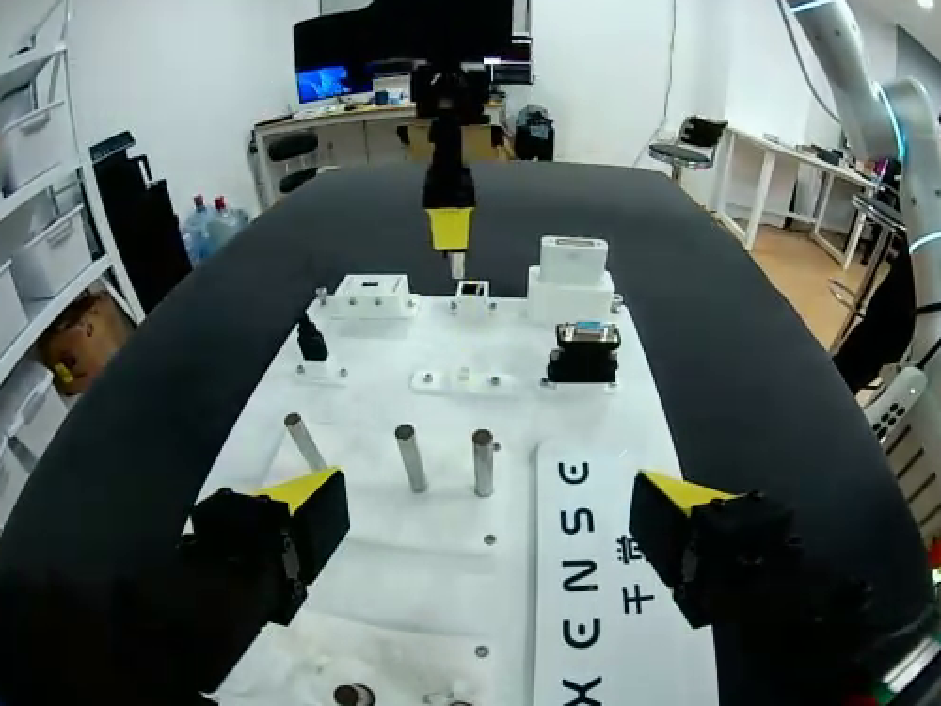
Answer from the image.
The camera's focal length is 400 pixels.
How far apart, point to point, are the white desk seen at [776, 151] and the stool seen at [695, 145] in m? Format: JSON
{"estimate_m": 0.654}
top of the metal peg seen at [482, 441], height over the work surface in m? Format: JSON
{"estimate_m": 0.049}
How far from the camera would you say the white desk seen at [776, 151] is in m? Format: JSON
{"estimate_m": 1.745}
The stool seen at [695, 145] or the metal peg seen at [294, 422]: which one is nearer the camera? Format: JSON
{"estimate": "metal peg"}
